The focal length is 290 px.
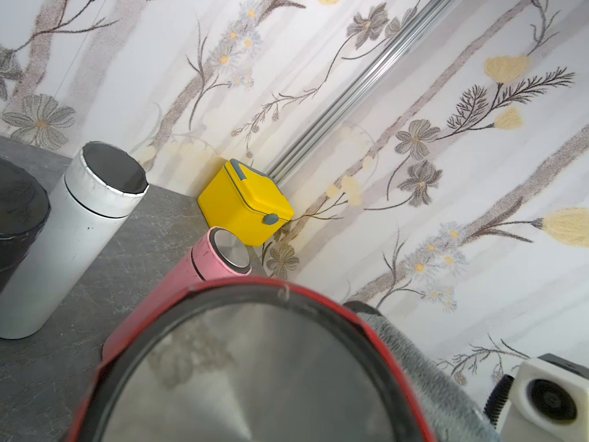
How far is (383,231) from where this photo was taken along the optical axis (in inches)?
30.99

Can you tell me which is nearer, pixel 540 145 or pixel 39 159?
pixel 39 159

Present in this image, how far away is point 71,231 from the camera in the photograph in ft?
0.757

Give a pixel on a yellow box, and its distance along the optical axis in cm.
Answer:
(245,204), 70.3 cm

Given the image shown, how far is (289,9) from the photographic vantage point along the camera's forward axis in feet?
1.966

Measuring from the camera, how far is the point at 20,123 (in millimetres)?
444

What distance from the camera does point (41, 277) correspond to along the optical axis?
9.75 inches

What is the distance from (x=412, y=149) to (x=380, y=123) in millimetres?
113

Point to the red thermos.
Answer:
[254, 388]

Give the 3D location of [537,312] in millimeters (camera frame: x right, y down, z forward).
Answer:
(448, 158, 634)

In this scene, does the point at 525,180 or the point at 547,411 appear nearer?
the point at 547,411

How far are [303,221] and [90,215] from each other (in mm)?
701

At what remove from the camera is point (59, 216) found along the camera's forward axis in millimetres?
226

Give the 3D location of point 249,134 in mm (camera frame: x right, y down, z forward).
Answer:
(-127, -225, 791)

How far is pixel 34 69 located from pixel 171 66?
8.89 inches

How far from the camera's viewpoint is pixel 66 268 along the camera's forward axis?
0.251m

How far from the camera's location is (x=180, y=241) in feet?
2.053

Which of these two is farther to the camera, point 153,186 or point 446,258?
point 446,258

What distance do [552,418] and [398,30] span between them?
86.1 centimetres
